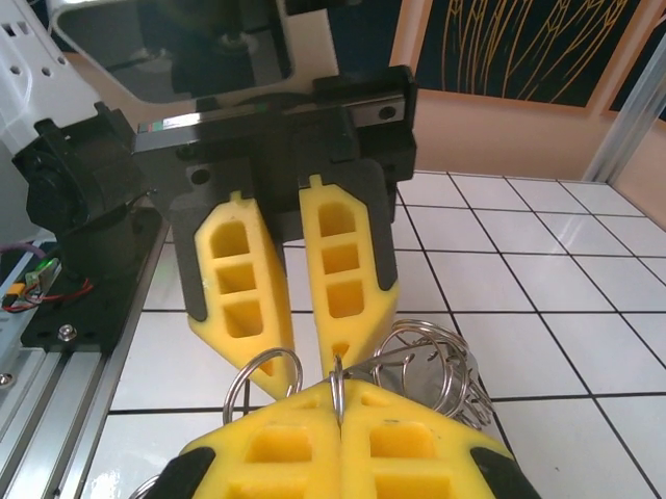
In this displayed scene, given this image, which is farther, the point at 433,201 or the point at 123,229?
the point at 433,201

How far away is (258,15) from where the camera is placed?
0.086m

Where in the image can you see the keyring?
[337,385]

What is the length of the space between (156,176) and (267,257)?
4.8 cm

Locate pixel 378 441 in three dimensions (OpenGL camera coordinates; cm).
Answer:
(0.8, -3.2, -7.0)

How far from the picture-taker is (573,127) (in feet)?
2.326

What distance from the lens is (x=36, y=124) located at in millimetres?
282

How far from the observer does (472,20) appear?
23.10 inches

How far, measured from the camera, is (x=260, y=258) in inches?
4.81

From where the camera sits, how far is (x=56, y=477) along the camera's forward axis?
260 millimetres

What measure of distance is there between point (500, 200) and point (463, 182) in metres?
0.064

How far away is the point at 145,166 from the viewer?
0.436ft

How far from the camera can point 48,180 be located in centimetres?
29.2

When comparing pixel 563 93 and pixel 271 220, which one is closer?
pixel 271 220

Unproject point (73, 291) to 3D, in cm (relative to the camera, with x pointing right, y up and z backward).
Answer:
(-23.2, -3.4, -36.5)

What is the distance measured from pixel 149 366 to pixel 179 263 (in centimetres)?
24.6

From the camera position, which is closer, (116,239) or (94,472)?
(94,472)

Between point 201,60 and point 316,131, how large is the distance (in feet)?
0.141
